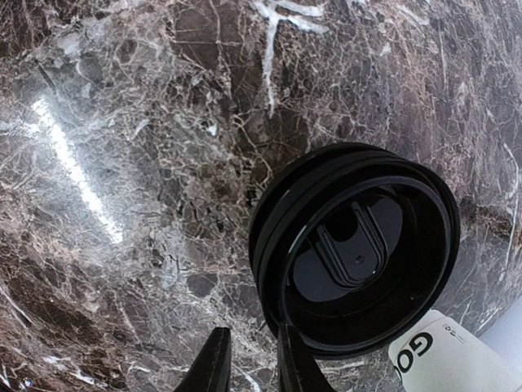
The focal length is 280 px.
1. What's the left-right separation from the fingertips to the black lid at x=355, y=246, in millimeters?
For the black lid at x=355, y=246: 41 millimeters to the right.
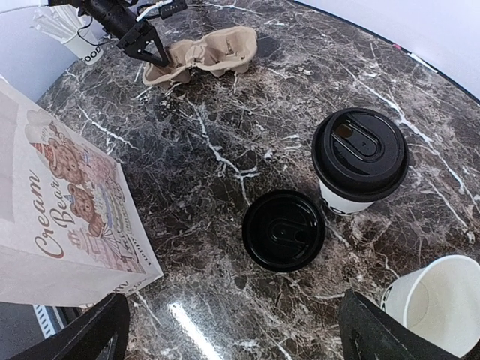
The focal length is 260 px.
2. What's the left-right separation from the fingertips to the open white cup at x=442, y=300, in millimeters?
For the open white cup at x=442, y=300: 229 millimeters to the right.
